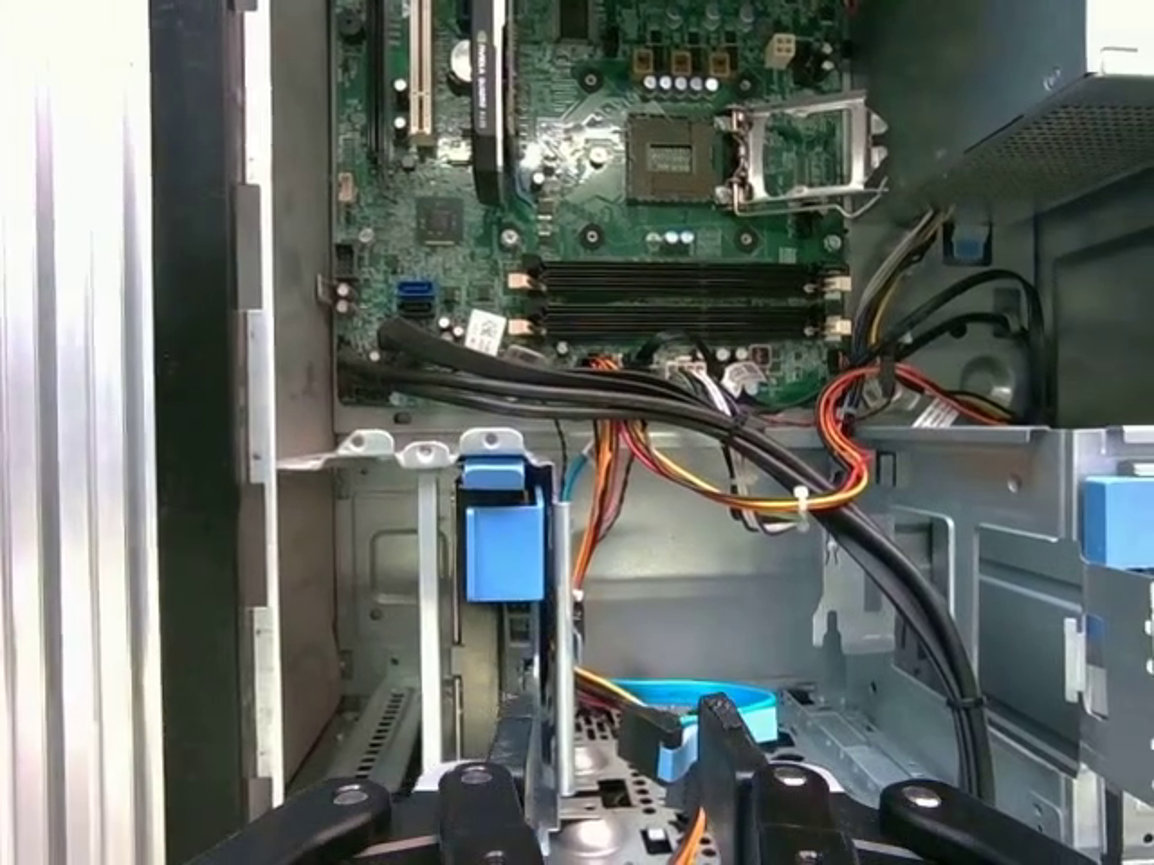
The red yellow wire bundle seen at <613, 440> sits 11.2 inches from the camera.
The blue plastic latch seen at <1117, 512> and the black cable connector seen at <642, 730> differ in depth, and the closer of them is the black cable connector.
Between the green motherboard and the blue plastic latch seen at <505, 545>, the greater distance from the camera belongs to the green motherboard.
